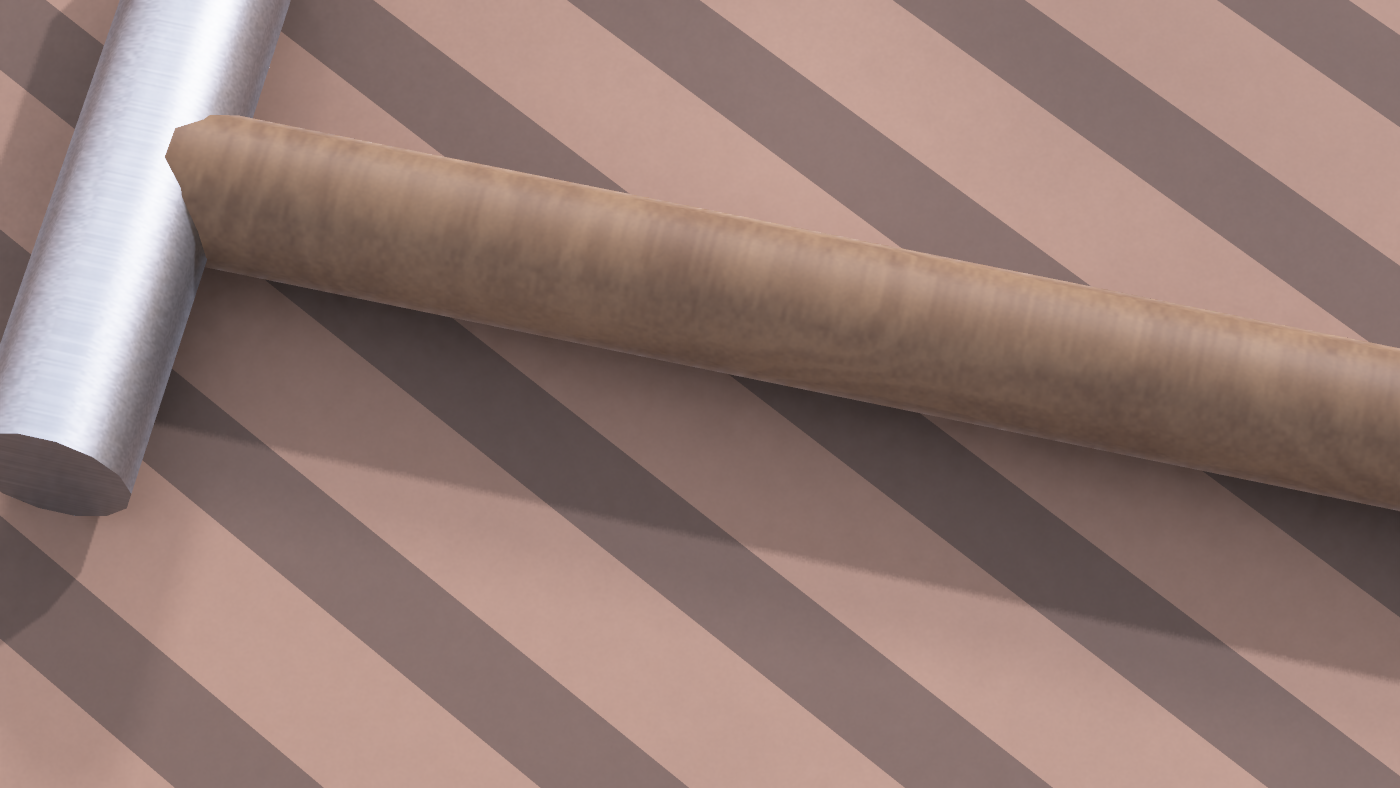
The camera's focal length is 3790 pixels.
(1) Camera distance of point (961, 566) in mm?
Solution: 596
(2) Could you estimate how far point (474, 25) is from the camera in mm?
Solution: 640
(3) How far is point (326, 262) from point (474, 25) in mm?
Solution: 63
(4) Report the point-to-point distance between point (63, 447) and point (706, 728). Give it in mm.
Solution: 107
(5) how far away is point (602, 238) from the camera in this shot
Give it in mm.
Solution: 592
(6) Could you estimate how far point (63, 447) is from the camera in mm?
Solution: 575
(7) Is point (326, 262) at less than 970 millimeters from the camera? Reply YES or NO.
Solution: YES
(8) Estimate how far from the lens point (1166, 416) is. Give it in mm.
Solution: 585
